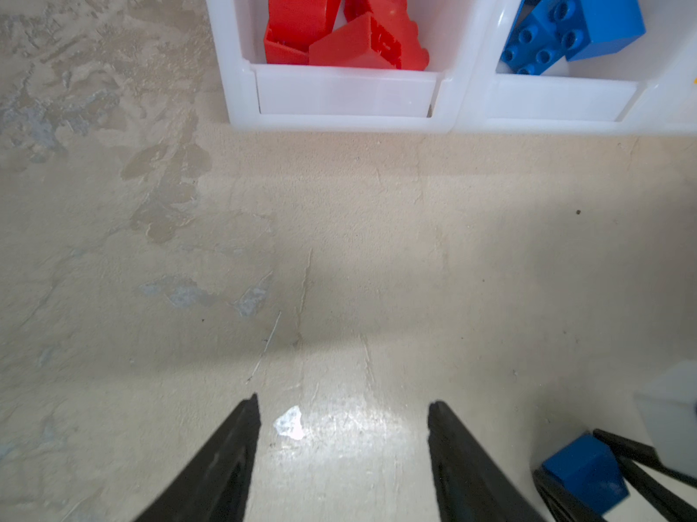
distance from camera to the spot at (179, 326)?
0.165 m

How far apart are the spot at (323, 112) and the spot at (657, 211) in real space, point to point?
0.255 m

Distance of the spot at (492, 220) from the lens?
0.198 m

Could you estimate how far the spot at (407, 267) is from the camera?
0.187 m

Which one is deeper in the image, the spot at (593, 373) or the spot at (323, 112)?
The spot at (593, 373)

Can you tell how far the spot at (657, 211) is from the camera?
0.219 m

